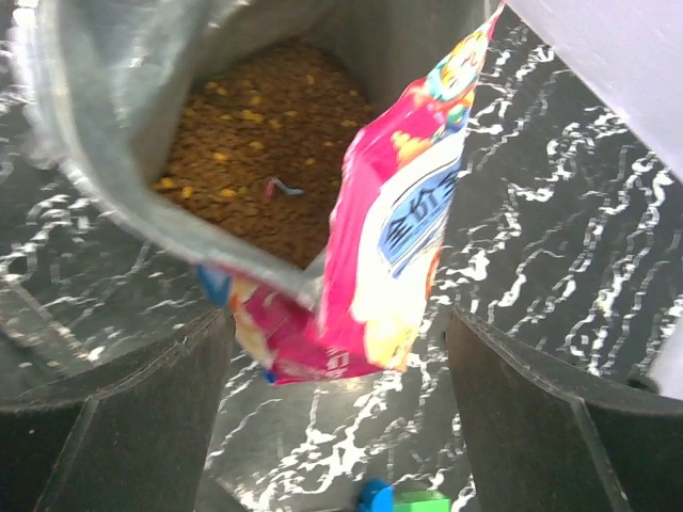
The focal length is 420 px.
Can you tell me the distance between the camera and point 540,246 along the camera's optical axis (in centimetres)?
52.5

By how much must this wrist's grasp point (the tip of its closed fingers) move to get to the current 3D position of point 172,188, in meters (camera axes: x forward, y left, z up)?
(0.147, 0.119, 0.071)

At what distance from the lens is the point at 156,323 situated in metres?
0.392

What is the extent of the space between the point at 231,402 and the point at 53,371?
0.157 meters

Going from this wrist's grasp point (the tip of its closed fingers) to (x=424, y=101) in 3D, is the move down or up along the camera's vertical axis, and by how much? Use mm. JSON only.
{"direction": "up", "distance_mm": 70}

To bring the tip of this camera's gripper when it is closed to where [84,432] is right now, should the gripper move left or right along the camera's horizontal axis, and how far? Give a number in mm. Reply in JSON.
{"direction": "left", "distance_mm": 38}

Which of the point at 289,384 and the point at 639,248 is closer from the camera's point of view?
the point at 289,384

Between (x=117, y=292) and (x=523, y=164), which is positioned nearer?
(x=117, y=292)

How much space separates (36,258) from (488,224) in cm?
48.0

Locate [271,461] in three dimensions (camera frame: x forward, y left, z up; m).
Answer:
(0.392, 0.066, -0.190)

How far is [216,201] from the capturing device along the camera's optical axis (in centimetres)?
30.2

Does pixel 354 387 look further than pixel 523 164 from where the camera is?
No

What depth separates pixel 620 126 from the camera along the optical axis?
613 millimetres

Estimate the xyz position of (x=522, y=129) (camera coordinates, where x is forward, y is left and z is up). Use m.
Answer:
(0.561, -0.243, 0.176)

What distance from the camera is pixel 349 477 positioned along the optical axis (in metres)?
0.407

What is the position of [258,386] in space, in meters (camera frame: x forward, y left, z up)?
(0.404, 0.080, -0.122)

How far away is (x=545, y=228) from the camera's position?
1.751 feet

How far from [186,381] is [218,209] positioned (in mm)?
215

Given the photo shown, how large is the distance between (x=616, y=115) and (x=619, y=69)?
0.066m

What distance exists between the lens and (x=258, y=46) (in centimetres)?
33.1

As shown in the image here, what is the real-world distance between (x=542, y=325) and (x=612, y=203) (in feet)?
0.718

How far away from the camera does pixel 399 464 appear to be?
1.381 ft

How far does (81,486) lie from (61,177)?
42.1 centimetres

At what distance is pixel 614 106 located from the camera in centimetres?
61.4

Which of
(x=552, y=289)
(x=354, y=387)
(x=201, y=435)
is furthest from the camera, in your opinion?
(x=552, y=289)

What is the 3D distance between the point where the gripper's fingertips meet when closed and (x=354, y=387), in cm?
29.9

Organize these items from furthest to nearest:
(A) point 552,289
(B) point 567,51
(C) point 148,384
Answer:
(B) point 567,51 → (A) point 552,289 → (C) point 148,384
